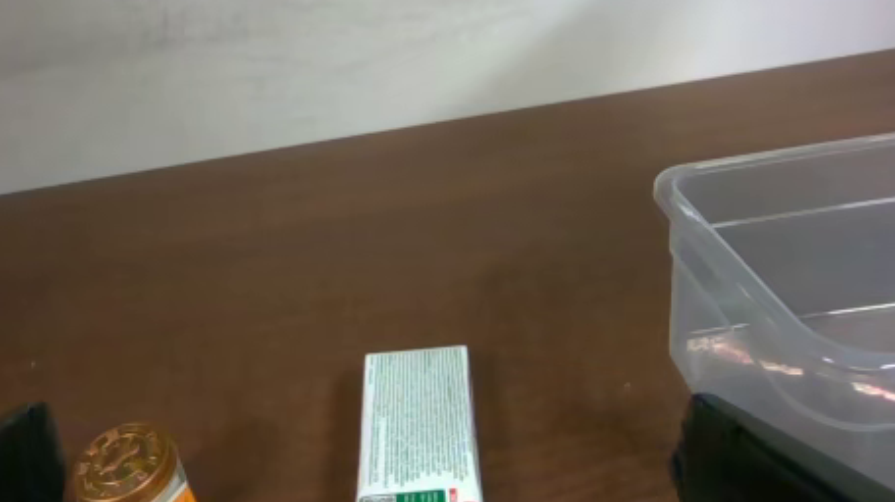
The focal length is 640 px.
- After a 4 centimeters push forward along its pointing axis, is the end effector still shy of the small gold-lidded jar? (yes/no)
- Yes
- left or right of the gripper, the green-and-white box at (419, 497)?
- Right!
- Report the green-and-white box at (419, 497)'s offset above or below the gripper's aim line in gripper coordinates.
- Shift 13.5 centimeters down.
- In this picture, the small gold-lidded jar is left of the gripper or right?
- Going by the photo, left.
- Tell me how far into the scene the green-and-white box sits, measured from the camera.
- 24.4 centimeters.
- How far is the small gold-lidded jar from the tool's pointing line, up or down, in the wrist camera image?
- That's 13.0 centimeters down, gripper frame.
